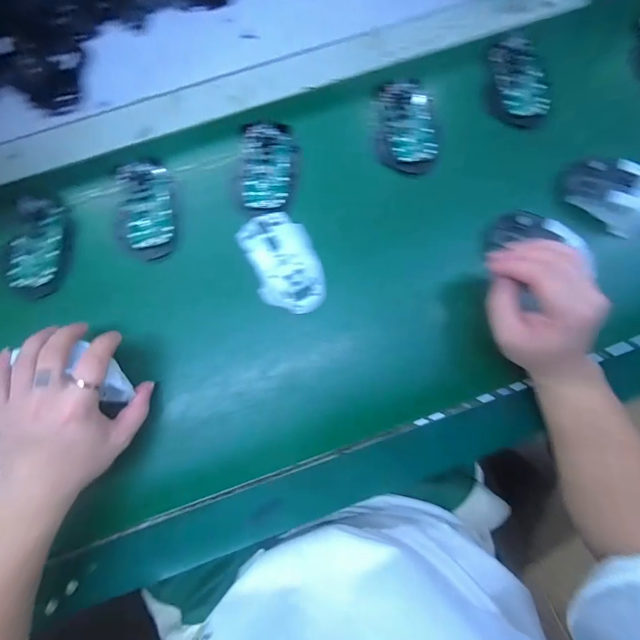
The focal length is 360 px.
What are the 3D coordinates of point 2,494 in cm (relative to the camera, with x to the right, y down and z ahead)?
(-24.2, 13.3, 27.2)

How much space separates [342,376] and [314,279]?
111 mm

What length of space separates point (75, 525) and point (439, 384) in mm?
390

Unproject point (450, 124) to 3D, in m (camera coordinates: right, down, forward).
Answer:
(0.158, -0.237, 0.432)

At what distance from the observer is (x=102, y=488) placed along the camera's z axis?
14.22 inches

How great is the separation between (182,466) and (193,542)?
0.074 metres

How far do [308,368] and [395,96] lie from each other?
326 millimetres

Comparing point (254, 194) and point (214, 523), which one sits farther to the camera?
point (254, 194)

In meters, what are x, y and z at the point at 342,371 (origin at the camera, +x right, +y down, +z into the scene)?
(0.024, 0.057, 0.393)

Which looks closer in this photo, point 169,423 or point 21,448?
point 21,448

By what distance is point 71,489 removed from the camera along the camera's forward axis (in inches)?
11.50

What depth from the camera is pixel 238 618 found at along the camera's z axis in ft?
0.923

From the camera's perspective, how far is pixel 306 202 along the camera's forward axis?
410 mm

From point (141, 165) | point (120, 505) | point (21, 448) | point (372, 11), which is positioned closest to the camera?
point (21, 448)

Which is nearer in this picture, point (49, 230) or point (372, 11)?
point (49, 230)

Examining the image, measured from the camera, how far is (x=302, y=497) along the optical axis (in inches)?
14.07

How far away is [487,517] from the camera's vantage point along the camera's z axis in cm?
43.6

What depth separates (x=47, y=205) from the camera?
39.4 cm

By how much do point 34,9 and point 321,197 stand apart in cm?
39.4

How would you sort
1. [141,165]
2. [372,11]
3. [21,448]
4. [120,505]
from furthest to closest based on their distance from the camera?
[372,11] > [141,165] > [120,505] > [21,448]

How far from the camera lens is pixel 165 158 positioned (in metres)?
0.411

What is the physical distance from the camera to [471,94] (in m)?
0.426

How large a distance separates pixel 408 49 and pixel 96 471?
56.3cm
